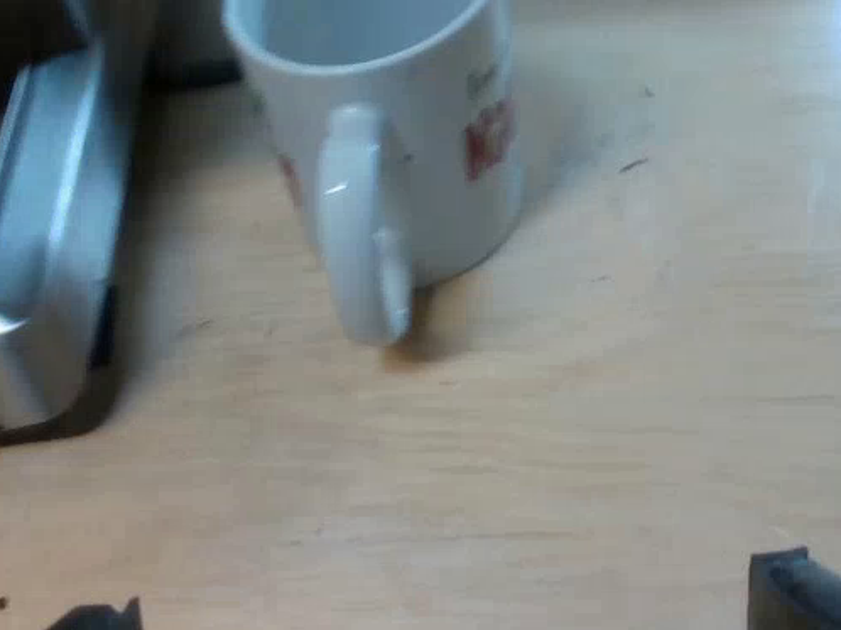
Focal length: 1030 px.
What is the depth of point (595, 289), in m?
0.344
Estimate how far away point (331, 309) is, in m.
0.359
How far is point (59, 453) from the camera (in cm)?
34.6
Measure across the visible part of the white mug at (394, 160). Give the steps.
Actual size ≈ 7.9 cm
Opposite edges: (286, 173), (521, 146)
Apparent size = √((521 - 286)² + (173 - 146)²) = 237 px
